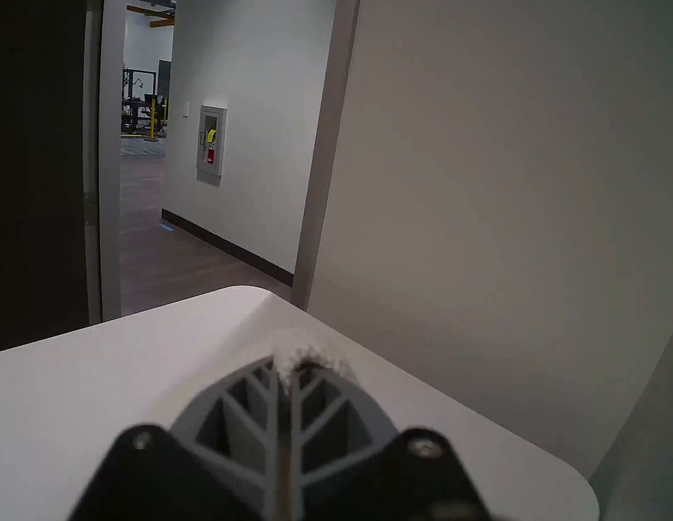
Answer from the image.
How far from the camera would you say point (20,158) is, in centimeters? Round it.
~91 centimeters
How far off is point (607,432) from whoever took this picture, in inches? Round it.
~16 inches
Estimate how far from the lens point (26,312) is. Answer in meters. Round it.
~1.05 meters
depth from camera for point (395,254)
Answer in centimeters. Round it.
~54 centimeters
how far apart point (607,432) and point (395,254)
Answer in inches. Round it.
~12 inches
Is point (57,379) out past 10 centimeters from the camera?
yes
